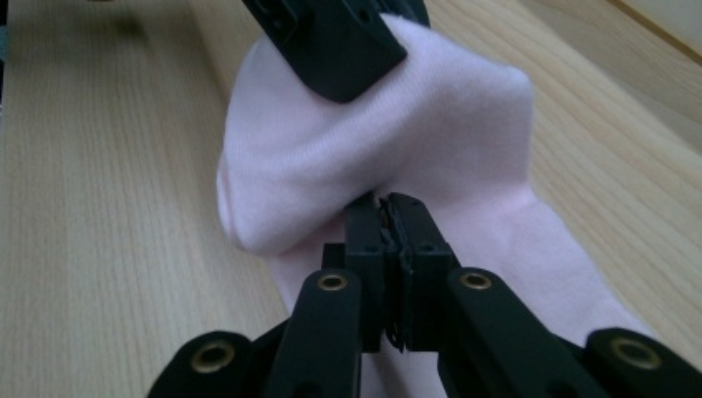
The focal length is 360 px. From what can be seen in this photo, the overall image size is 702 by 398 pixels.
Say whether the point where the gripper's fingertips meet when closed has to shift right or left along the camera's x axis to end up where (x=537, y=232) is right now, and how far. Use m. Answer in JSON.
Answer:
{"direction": "right", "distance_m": 0.041}

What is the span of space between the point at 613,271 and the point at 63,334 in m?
0.17

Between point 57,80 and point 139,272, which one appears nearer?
point 139,272

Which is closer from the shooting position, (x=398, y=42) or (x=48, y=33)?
(x=398, y=42)

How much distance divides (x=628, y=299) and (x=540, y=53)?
0.363 ft

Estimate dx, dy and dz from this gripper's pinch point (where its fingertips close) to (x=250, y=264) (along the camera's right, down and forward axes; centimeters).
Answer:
(-4.0, 1.4, 0.0)

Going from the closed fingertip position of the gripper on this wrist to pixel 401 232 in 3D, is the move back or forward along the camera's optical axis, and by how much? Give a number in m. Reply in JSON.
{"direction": "back", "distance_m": 0.036}

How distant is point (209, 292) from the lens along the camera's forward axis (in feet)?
0.36

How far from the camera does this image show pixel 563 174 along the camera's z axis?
0.422 feet

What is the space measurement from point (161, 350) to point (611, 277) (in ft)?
0.44

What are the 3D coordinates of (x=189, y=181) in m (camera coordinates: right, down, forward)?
(-0.058, -0.006, 0.129)

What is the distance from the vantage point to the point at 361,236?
0.07 meters

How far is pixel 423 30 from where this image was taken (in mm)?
70

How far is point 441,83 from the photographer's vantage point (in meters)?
0.07

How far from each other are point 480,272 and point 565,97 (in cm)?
12.0

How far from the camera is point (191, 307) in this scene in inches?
4.18

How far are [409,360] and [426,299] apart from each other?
0.03m

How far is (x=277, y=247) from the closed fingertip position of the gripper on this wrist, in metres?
0.04

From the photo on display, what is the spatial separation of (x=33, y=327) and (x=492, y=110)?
5.40 inches

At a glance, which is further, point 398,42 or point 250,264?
point 250,264

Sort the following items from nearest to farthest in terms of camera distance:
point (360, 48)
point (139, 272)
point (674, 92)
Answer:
1. point (360, 48)
2. point (139, 272)
3. point (674, 92)

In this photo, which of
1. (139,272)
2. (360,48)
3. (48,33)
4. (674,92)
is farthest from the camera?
(48,33)

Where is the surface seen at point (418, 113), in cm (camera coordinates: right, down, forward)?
(1.3, -1.7, 7.1)

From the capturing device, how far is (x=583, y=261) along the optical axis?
9.4 cm

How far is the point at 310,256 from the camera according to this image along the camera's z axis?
99 millimetres

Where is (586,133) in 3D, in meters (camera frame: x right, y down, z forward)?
(0.092, -0.025, 0.138)

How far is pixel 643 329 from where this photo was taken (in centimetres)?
9.7
